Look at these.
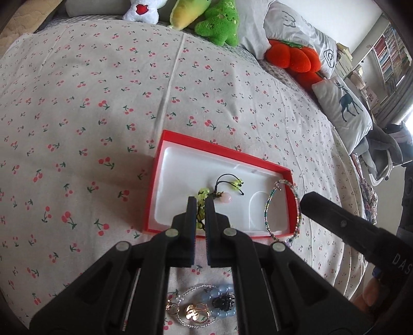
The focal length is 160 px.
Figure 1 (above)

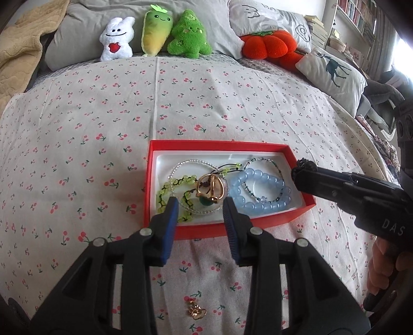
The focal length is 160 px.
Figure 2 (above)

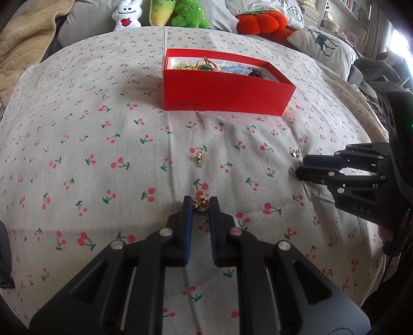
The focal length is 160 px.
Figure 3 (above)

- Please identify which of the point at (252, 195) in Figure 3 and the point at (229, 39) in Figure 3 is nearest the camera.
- The point at (252, 195) in Figure 3
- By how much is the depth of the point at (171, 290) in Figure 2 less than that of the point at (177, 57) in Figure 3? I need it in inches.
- 3.5 inches
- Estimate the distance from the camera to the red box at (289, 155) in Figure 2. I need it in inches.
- Approx. 7.3 inches
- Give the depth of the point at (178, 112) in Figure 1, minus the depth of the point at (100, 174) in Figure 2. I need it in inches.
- 1.8 inches
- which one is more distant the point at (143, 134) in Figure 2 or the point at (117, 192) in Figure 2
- The point at (143, 134) in Figure 2
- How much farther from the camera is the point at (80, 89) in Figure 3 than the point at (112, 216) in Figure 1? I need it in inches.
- 2.5 inches
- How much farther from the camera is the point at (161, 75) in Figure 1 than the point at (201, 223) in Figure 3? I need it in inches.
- 5.3 inches
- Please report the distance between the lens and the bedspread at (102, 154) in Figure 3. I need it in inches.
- Approx. 5.2 inches
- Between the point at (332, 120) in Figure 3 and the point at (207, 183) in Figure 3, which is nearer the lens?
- The point at (207, 183) in Figure 3
